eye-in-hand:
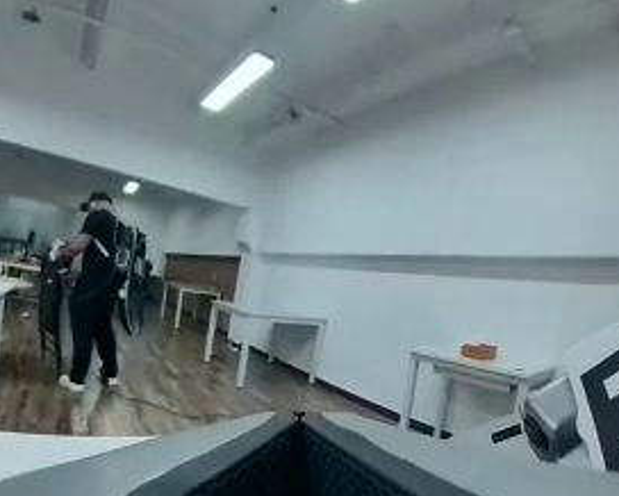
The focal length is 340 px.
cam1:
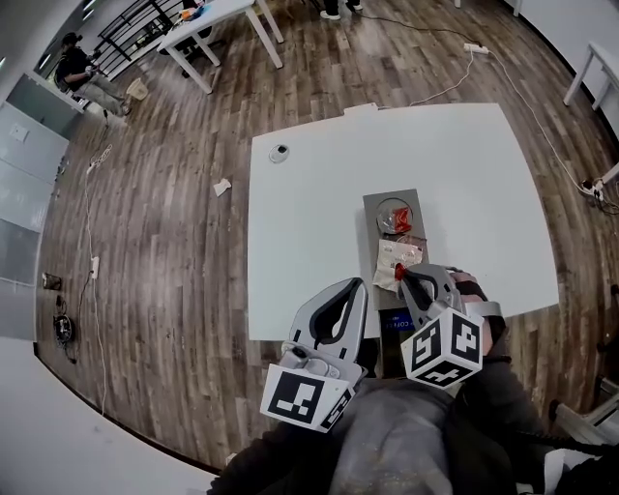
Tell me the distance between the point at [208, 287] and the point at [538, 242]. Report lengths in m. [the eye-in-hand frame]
Somewhere around 4.83 m.
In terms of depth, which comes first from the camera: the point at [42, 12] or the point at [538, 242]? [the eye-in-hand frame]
The point at [538, 242].
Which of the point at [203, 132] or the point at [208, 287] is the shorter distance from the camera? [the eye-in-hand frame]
It's the point at [203, 132].
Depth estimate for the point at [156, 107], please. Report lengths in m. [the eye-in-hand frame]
Maybe 4.07 m.
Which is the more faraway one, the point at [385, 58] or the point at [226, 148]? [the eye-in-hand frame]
The point at [226, 148], by depth.
